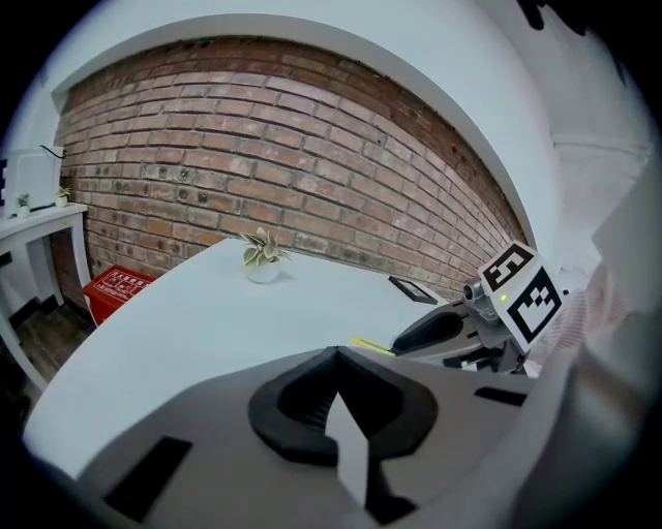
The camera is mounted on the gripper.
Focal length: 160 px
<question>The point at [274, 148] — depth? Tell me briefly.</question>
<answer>In this image, the depth of the point at [274, 148] is roughly 37.0 cm.</answer>
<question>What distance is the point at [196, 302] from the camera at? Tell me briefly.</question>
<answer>The point at [196, 302] is at a depth of 16.0 cm.</answer>
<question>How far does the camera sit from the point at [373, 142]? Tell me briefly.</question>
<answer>In this image, the depth of the point at [373, 142] is roughly 41.8 cm.</answer>
